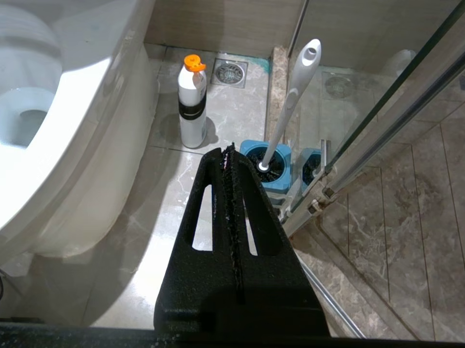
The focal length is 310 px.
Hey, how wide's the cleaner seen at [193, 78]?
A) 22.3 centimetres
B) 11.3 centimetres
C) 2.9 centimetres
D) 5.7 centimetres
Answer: D
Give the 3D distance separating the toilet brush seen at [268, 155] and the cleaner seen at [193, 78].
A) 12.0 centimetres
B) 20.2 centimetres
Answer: B
